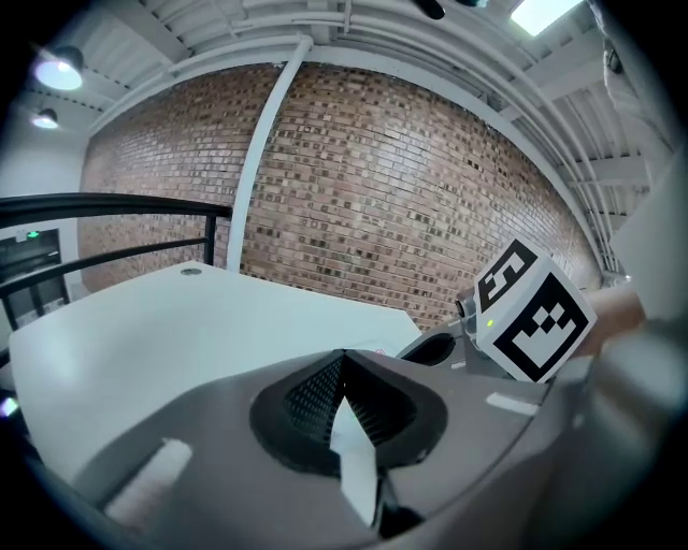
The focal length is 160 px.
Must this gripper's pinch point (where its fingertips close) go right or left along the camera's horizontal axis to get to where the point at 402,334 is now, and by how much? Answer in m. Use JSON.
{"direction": "right", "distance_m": 0.142}

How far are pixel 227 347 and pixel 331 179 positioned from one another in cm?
111.5

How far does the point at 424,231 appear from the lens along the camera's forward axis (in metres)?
1.122

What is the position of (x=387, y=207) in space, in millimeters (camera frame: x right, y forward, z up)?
(303, 1077, 459)

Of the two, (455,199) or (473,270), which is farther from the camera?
(473,270)

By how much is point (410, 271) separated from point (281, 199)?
108.3cm

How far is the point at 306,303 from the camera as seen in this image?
16.77 inches

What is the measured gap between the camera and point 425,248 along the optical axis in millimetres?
1154

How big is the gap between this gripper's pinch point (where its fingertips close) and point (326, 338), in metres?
0.212

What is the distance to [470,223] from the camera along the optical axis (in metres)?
1.110

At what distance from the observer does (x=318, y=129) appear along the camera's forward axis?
922 millimetres

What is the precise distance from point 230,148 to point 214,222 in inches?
24.42

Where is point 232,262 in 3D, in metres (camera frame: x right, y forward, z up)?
(-0.763, 0.986, 0.072)

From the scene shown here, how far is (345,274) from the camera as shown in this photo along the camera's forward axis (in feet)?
3.890

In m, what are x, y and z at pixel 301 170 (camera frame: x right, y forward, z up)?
(-0.295, 0.996, 0.713)

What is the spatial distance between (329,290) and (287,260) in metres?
0.382

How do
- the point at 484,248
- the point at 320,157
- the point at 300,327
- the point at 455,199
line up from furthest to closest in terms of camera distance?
1. the point at 484,248
2. the point at 455,199
3. the point at 320,157
4. the point at 300,327

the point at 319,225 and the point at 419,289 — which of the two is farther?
the point at 419,289

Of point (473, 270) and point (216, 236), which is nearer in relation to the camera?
point (216, 236)

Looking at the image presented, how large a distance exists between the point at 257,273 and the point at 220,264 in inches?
13.40

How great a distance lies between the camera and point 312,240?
1119mm

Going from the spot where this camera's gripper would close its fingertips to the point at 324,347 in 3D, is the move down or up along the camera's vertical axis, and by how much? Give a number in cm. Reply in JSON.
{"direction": "down", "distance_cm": 8.0}

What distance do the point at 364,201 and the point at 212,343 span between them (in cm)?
111.0

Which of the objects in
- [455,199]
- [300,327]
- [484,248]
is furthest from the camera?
[484,248]

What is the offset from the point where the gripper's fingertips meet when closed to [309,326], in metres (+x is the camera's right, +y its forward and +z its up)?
(-0.083, 0.222, -0.059)

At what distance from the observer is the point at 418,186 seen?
104.0cm

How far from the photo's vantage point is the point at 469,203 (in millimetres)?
1069
